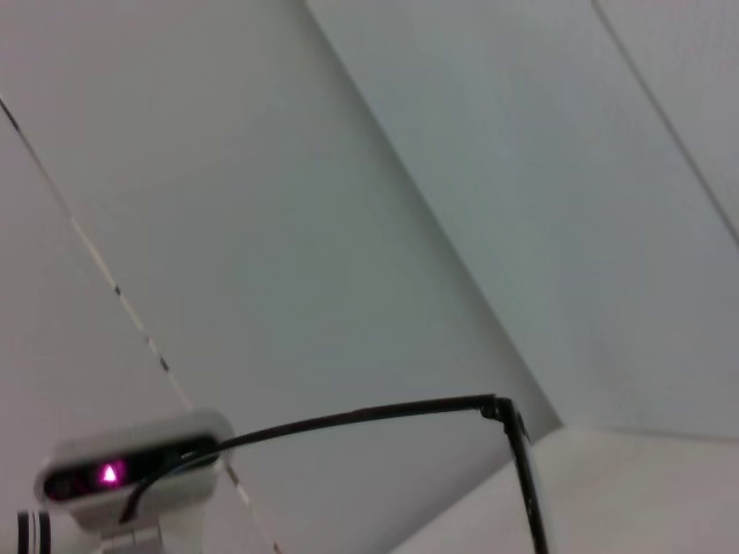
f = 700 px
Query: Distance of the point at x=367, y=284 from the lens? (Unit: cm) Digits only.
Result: 78.8
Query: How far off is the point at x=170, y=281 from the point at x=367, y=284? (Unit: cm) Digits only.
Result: 21.4
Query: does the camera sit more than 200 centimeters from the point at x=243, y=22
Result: no
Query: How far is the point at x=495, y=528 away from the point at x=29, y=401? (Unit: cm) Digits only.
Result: 46.9
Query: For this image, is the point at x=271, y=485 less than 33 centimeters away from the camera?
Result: no
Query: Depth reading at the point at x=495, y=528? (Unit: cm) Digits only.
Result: 71.8
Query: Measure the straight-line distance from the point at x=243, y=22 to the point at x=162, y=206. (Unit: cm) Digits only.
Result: 22.7
